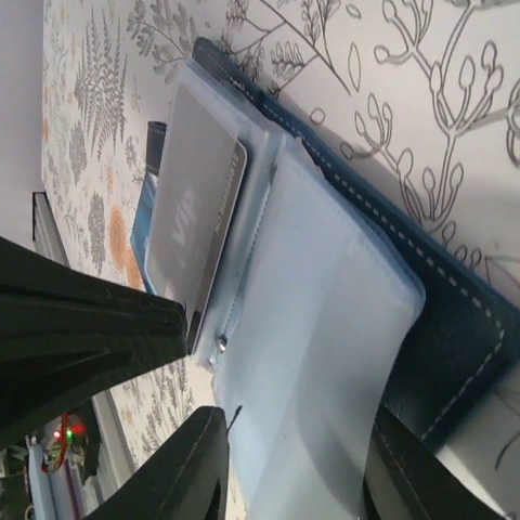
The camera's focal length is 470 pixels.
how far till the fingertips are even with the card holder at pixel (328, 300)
Approximately 1.9 centimetres.
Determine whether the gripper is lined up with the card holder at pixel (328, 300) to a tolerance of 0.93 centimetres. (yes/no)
No.
